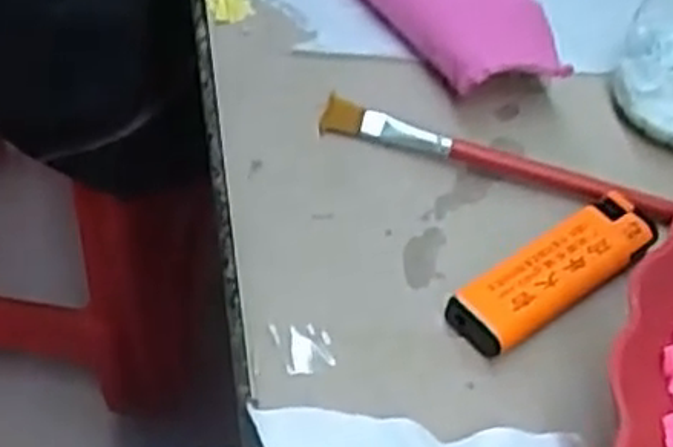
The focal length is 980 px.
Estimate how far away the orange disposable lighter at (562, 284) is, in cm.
32.3
